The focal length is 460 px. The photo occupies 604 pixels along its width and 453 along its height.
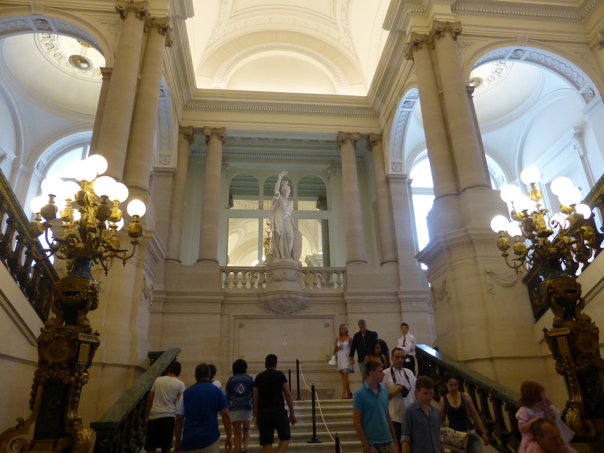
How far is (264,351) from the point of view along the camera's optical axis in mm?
13133

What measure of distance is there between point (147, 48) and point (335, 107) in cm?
746

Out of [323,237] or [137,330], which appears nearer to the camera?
[137,330]

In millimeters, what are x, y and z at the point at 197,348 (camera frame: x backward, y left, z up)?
(-12531, 2841, -3321)

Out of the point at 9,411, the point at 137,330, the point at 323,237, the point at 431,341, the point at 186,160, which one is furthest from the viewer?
the point at 323,237

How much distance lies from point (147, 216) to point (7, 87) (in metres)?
11.0

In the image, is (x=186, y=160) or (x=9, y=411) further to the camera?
(x=186, y=160)

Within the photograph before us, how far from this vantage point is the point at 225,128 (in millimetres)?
15859

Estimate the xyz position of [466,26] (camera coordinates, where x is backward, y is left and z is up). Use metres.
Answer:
(-11.55, -4.11, 5.01)

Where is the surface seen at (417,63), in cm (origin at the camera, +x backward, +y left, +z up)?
(-1123, -280, 395)

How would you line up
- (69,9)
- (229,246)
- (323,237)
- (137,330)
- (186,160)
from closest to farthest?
(137,330) < (69,9) < (186,160) < (323,237) < (229,246)

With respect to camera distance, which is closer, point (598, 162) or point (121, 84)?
point (121, 84)

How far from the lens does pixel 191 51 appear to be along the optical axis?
53.3 ft

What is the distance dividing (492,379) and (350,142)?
10464 millimetres

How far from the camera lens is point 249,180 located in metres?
19.6

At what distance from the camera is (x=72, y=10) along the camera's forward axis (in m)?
10.8

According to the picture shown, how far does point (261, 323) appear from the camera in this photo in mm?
13461

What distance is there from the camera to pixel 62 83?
1695cm

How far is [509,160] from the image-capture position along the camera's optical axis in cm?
1930

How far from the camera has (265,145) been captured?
17.9 metres

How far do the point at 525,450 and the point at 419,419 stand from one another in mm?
848

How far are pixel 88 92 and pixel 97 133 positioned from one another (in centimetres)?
916

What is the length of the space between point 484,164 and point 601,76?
15.2 feet
